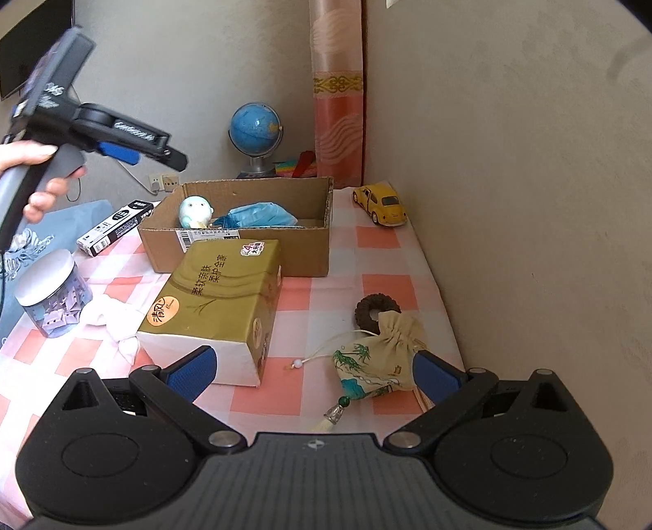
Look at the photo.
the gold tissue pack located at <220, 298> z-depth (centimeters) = 22.6
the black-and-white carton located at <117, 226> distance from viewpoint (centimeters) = 43.5
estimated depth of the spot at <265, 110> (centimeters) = 103.7
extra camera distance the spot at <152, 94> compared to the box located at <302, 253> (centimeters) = 74.7
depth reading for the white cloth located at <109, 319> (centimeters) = 25.1
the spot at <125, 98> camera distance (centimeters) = 104.8
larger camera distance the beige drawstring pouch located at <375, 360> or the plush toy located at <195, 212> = plush toy
